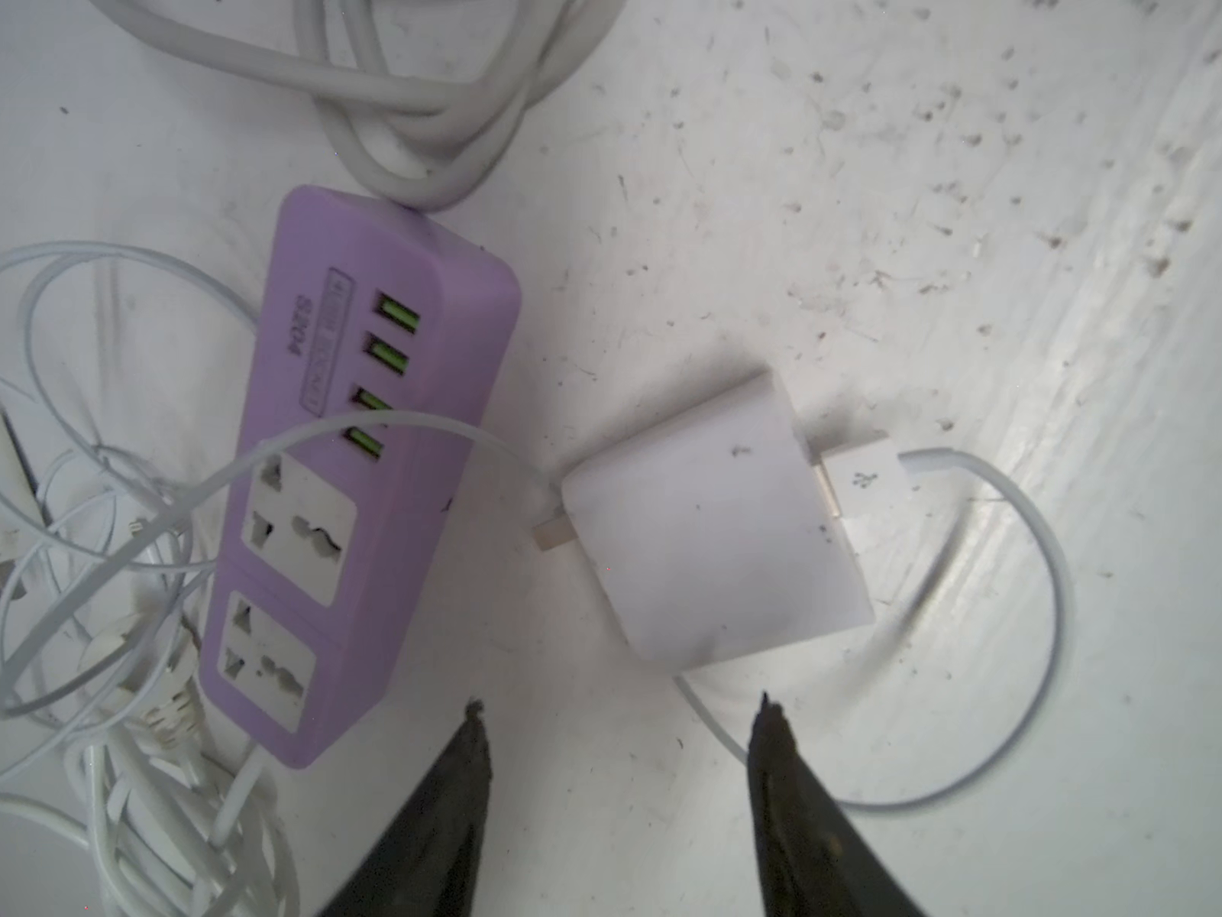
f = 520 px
<question>Quick one: is the white plug under 90 millimetres wide?</question>
<answer>Yes</answer>
<question>Which one is closer to the lens, the white plug or the purple power strip, in this image?</question>
<answer>The white plug</answer>
<question>Measure the straight-line distance from the purple power strip located at (x=359, y=491) to the white plug located at (x=716, y=532).</question>
<answer>89 millimetres</answer>
